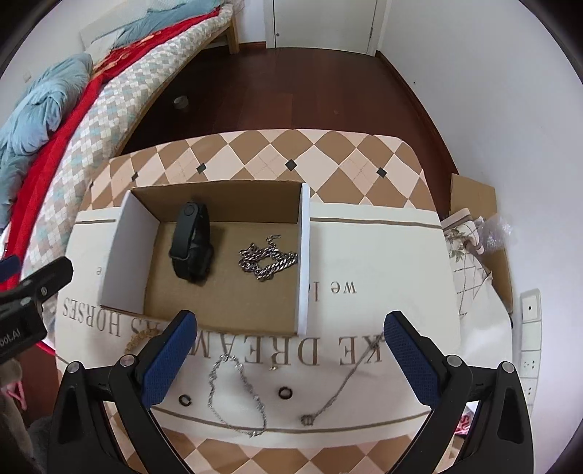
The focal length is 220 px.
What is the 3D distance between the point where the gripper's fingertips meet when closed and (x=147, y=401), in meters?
0.093

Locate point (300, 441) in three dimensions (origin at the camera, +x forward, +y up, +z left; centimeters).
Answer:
(16.2, -19.2, -1.1)

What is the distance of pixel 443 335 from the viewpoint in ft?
0.647

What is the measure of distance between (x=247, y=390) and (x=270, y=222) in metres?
0.176

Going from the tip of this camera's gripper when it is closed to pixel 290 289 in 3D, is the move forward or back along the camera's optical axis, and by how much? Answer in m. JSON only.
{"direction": "forward", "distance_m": 0.089}

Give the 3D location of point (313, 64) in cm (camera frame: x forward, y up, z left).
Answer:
(120.2, 130.3, -16.4)

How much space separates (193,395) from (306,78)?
5.026ft

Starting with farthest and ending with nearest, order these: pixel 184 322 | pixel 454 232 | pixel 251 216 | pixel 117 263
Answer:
pixel 454 232, pixel 251 216, pixel 117 263, pixel 184 322

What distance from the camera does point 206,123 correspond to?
94.9 cm

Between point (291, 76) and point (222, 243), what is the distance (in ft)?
4.571

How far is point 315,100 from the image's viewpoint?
39.80 inches

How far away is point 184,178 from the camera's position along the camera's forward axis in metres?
0.268

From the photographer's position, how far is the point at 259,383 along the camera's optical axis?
18.6 cm

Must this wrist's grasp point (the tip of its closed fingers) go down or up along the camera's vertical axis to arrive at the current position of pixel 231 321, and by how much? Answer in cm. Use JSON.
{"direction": "down", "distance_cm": 3.5}

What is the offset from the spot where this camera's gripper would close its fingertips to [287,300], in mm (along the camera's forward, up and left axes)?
(86, -15, 4)

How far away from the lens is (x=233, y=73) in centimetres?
115.9

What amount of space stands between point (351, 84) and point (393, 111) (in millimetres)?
335

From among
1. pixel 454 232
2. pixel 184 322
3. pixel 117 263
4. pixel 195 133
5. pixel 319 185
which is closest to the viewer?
pixel 184 322

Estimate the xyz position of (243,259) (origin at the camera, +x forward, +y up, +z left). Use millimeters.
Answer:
(225, -12, 47)

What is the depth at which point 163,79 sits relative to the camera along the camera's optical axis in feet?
1.644

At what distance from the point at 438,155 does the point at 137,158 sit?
3.922 feet

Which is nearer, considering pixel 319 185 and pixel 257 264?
pixel 257 264

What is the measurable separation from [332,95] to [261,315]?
1.267 meters

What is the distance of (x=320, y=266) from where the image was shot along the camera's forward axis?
0.227 meters

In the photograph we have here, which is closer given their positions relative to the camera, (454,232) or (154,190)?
(154,190)

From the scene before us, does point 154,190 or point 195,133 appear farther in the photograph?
point 195,133

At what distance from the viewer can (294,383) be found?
18.6 cm
